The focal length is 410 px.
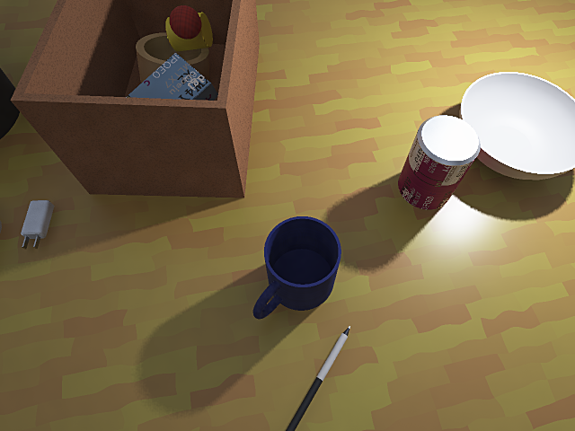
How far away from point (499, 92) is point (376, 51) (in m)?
0.212

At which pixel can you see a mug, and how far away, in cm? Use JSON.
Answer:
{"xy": [299, 263], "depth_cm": 50.4}

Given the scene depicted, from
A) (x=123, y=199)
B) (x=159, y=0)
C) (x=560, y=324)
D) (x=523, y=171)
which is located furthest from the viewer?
(x=159, y=0)

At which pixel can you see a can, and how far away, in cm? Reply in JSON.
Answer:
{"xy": [437, 162], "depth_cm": 45.0}

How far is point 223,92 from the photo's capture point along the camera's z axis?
415 millimetres

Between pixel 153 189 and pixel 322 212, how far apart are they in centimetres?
21.8

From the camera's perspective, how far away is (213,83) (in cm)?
64.8

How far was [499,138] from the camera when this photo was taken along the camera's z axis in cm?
59.2

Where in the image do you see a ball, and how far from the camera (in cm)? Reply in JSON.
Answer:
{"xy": [185, 21], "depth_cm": 53.0}

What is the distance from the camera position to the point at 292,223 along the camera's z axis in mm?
448

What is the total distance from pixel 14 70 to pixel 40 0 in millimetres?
168

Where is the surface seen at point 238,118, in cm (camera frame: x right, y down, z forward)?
(-5.6, -11.2, 48.6)

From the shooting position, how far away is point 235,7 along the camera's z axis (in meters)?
0.476

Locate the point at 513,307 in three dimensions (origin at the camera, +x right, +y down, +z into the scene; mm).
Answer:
(273, 111, 476)

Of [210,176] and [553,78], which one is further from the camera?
[553,78]

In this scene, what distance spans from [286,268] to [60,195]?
31.0 cm

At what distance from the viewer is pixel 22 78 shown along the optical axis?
0.424 metres

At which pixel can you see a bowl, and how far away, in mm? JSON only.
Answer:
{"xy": [526, 126], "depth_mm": 600}

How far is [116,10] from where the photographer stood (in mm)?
603

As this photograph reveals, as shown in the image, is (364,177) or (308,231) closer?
(308,231)

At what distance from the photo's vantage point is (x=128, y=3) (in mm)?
636
